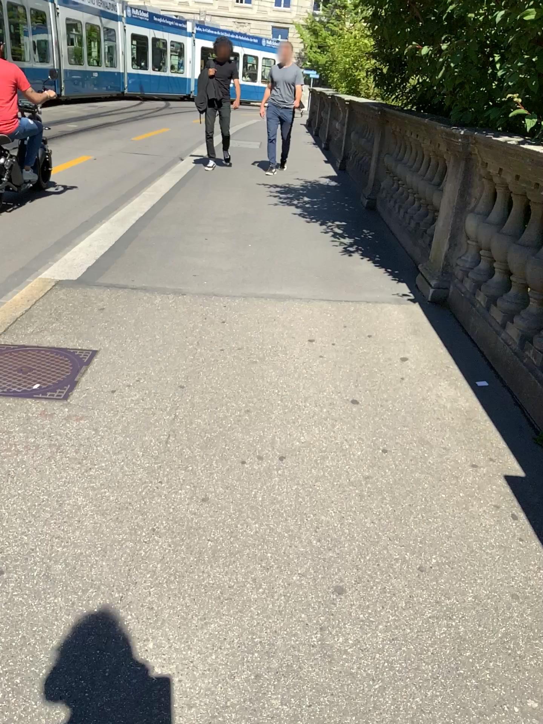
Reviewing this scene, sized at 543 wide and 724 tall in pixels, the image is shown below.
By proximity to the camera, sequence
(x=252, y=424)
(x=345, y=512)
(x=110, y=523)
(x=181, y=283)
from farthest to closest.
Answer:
(x=181, y=283)
(x=252, y=424)
(x=345, y=512)
(x=110, y=523)

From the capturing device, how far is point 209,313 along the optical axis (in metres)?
3.54

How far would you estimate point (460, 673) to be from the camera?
4.84ft

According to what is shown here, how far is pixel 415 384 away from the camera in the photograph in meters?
2.90

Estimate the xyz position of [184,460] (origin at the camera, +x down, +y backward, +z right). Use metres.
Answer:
(0.37, -2.20, -0.33)

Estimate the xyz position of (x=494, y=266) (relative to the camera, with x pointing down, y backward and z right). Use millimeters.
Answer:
(-529, -3393, 1251)

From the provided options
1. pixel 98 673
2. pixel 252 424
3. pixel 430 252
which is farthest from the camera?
pixel 430 252

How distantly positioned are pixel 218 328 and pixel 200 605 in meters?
1.94

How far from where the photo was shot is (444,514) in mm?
2020

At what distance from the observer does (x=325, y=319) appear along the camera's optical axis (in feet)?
11.7

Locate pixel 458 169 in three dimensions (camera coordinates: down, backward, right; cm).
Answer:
(-121, -383, 118)

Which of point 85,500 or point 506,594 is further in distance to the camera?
point 85,500

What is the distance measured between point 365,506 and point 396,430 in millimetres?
550

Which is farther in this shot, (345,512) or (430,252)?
(430,252)

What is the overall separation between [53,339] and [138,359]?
51 cm

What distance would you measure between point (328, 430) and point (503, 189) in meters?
1.78

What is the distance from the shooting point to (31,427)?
92.0 inches

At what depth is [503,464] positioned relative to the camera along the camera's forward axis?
7.57 feet

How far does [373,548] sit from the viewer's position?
6.08 ft

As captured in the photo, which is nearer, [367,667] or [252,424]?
[367,667]

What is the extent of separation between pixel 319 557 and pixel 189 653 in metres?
0.49

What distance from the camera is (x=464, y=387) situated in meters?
2.90

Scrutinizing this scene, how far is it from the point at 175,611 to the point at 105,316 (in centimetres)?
213
